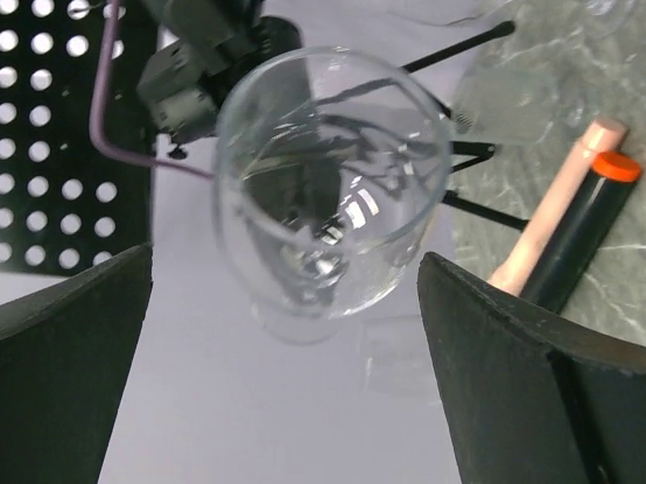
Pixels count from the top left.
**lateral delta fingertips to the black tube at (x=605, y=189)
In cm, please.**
right: 24.2

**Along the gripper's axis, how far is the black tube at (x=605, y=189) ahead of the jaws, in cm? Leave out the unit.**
15.9

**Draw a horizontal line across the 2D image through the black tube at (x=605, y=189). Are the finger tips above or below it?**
below

